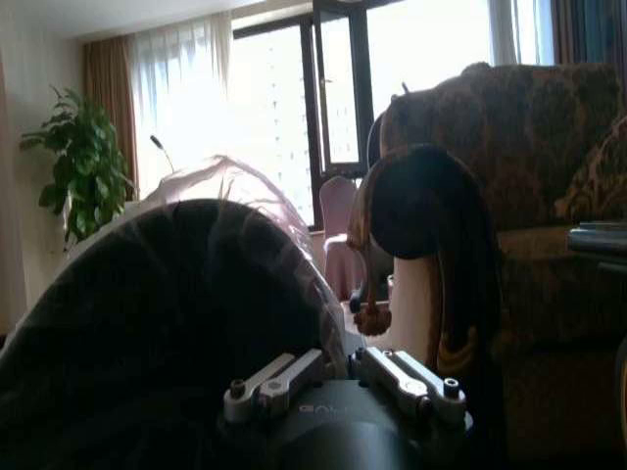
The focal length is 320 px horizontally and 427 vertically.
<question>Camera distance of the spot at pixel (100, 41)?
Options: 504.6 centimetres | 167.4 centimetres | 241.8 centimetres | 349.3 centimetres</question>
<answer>349.3 centimetres</answer>
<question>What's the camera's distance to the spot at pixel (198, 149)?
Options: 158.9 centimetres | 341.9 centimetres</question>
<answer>341.9 centimetres</answer>
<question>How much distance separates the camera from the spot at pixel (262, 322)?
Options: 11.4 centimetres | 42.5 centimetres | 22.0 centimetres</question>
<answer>22.0 centimetres</answer>
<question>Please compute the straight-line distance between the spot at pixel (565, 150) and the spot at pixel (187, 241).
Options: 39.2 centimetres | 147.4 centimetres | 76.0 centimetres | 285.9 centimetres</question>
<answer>147.4 centimetres</answer>
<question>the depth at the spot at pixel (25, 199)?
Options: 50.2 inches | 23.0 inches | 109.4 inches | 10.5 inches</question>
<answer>109.4 inches</answer>
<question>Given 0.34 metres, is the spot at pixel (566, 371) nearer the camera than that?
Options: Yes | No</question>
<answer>No</answer>
